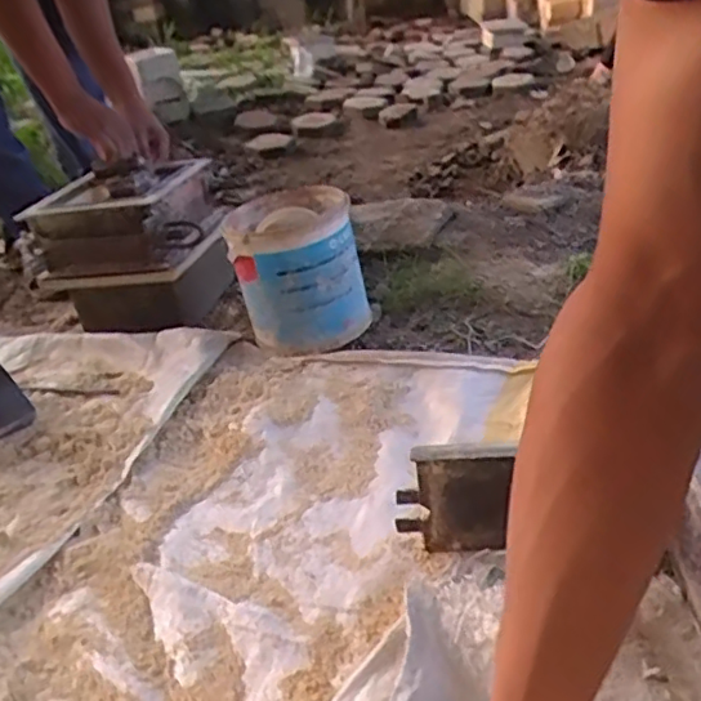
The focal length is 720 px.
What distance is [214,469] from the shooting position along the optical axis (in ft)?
2.649

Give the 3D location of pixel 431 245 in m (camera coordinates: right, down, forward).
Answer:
(0.135, -0.176, 1.201)

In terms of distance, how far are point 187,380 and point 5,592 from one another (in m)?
0.340

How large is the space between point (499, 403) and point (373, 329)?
0.949ft

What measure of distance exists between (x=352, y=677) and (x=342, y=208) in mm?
612

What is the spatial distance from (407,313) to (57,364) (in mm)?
524

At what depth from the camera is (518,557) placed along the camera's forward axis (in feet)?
1.063

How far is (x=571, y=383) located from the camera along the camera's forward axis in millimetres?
315

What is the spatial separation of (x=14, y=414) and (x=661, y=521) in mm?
766

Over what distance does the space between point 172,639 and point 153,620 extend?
30 mm

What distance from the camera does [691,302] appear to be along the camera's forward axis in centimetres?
29.8

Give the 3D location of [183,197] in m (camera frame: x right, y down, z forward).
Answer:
(-0.268, -0.245, 1.151)

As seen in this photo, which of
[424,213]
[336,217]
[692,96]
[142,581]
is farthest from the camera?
[424,213]

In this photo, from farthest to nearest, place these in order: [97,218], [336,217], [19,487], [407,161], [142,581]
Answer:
[407,161] > [97,218] > [336,217] > [19,487] > [142,581]

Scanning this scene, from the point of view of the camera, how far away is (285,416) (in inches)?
33.81

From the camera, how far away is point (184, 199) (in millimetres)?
1157

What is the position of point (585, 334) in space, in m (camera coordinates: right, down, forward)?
(0.104, -0.007, 0.315)

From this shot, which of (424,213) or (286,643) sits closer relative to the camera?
(286,643)

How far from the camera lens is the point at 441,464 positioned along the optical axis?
616 mm

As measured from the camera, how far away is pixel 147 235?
3.500ft

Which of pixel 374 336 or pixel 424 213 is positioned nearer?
pixel 374 336

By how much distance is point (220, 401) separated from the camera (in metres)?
0.899

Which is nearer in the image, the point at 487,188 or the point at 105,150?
the point at 105,150
